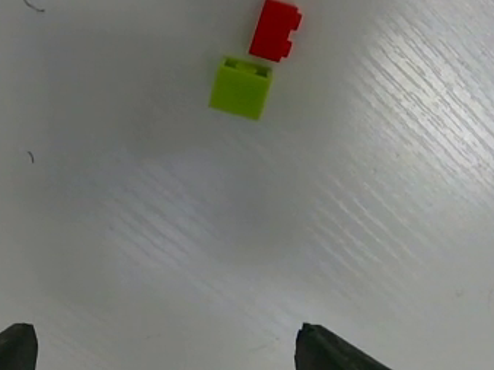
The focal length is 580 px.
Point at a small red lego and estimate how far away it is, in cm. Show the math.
Pixel: (279, 19)
Opposite edges: (267, 58), (285, 3)
Size in pixels = sqrt((285 - 267)^2 + (58 - 3)^2) = 58 px
Real size ≈ 1.6 cm
Depth = focal length * real size / size in pixels = 580 * 1.6 / 58 = 16.0 cm
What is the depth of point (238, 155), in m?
0.190
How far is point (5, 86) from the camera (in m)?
0.192
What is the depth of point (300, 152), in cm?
18.6
